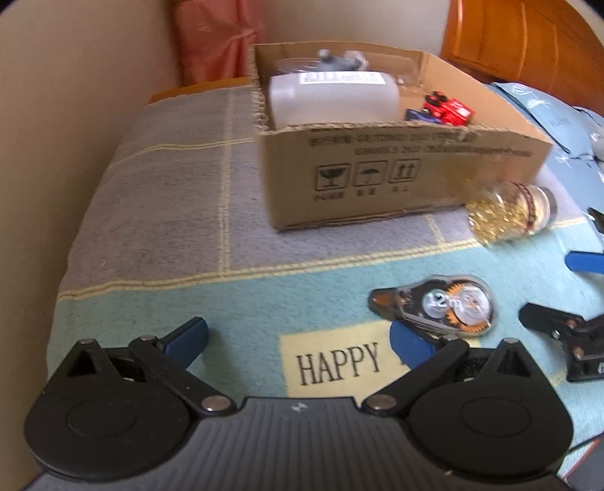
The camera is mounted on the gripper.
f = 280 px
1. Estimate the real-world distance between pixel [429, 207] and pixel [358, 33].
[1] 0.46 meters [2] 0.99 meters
[2] 0.99 meters
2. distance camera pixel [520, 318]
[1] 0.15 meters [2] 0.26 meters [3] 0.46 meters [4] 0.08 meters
[1] 0.15 meters
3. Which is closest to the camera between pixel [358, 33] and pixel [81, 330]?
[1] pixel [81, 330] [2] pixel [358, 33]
[1] pixel [81, 330]
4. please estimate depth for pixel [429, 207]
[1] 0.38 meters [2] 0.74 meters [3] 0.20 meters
[3] 0.20 meters
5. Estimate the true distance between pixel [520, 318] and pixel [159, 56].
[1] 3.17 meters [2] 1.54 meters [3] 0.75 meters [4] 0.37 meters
[3] 0.75 meters
